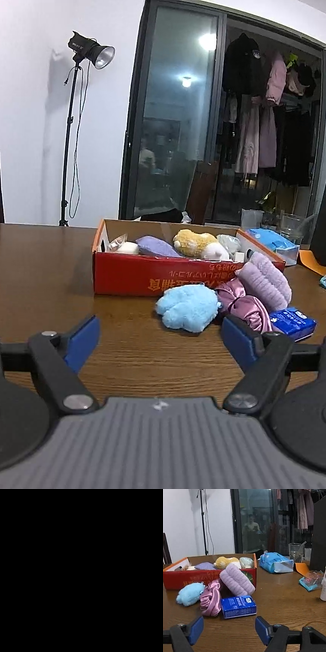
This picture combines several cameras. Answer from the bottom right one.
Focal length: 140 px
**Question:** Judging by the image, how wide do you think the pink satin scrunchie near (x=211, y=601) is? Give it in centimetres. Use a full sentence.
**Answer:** The width across the pink satin scrunchie near (x=211, y=601) works out to 5.0 cm.

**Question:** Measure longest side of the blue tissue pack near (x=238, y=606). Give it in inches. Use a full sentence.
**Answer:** Physically, the blue tissue pack near (x=238, y=606) is about 2.9 in in length.

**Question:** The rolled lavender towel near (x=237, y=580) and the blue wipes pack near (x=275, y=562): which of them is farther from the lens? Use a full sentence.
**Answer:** Of the pair the rolled lavender towel near (x=237, y=580) and the blue wipes pack near (x=275, y=562), the one farther out is the blue wipes pack.

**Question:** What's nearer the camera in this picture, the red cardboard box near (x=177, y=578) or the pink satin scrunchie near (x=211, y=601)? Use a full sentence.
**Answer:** Comparing the red cardboard box near (x=177, y=578) and the pink satin scrunchie near (x=211, y=601), the smaller distance from the camera belongs to the pink satin scrunchie.

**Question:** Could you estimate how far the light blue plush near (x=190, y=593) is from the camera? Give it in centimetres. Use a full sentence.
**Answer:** Measured from the camera, the light blue plush near (x=190, y=593) is 35.4 cm away.

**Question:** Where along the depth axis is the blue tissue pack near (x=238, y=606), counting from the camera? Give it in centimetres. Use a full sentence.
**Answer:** Measured from the camera, the blue tissue pack near (x=238, y=606) is 29.4 cm away.

